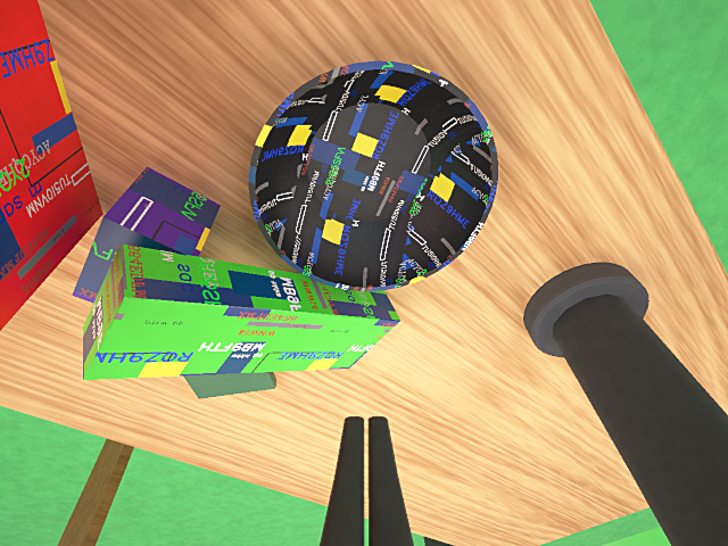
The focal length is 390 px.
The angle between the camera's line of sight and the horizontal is 51°.
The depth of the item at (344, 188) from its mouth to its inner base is 3.8 cm.
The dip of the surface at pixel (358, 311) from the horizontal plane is 89°.
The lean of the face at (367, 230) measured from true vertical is 43°.
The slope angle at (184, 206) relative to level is 90°.
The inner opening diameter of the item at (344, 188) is 12.0 cm.
